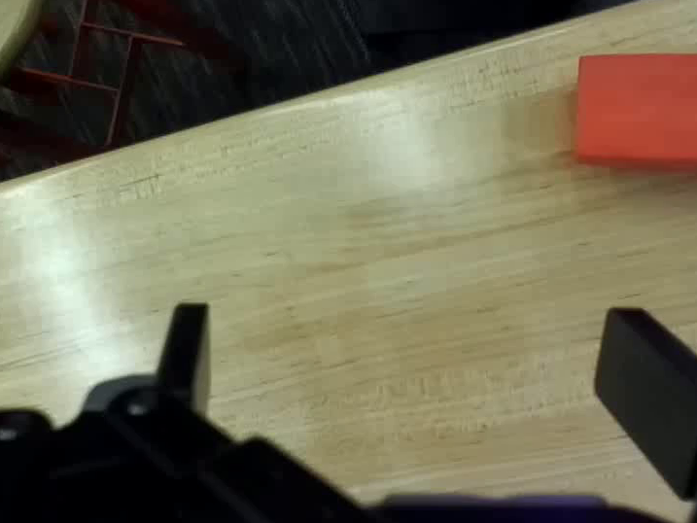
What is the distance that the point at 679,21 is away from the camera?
0.299 metres

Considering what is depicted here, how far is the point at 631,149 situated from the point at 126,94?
1.165m

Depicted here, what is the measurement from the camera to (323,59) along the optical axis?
53.05 inches

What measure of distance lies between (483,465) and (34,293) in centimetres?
22.4

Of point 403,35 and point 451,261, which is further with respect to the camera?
point 403,35

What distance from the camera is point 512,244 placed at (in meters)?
0.311

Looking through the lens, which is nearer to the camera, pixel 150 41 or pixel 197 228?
pixel 197 228

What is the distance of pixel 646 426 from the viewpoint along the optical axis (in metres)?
0.148

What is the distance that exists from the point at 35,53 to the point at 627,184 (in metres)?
1.397

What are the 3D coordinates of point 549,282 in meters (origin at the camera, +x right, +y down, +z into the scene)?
(0.084, 0.009, 0.310)

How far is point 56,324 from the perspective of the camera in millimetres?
335

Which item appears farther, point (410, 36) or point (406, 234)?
point (410, 36)

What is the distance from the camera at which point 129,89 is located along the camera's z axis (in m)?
1.287

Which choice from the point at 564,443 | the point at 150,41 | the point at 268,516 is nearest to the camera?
the point at 268,516

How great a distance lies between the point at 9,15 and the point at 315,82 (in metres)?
0.731

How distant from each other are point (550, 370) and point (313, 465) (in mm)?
111

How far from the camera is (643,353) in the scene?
0.486 ft

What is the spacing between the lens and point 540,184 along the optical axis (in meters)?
0.309

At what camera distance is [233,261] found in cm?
32.5

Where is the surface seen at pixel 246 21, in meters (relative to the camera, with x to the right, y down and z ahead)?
(-0.197, -0.463, 1.358)

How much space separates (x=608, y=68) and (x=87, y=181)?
8.99 inches

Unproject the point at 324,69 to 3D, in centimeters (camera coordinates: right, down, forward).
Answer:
(-4.7, -36.4, 134.7)

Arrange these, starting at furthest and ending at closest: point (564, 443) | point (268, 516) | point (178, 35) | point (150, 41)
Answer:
point (150, 41), point (178, 35), point (564, 443), point (268, 516)
